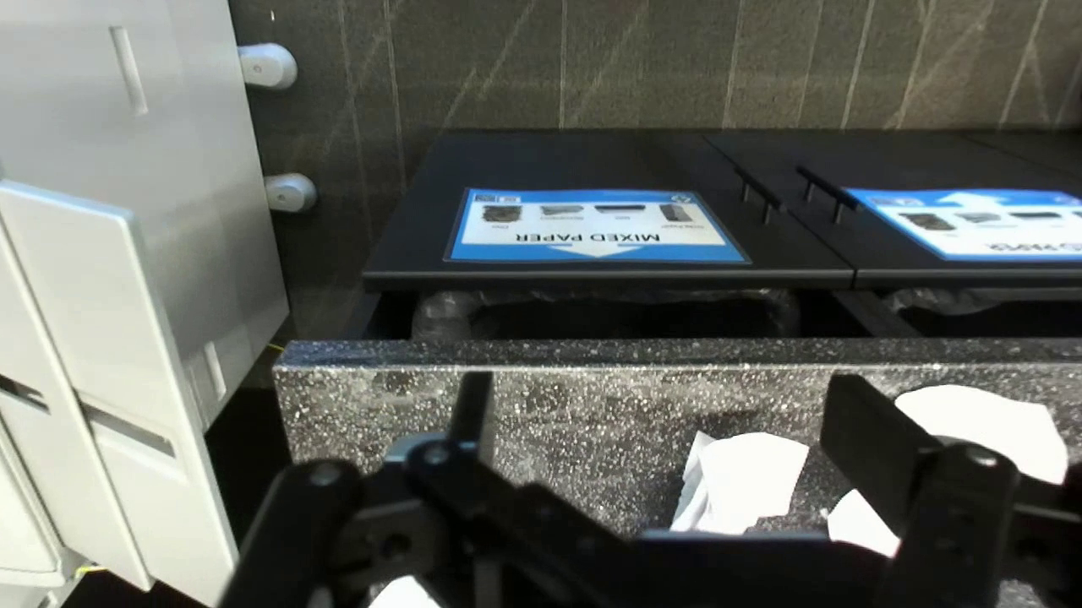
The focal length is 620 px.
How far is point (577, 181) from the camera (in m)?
0.830
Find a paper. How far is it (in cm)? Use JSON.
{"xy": [741, 469], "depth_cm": 40.4}
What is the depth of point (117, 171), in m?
0.763
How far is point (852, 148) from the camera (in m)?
1.008
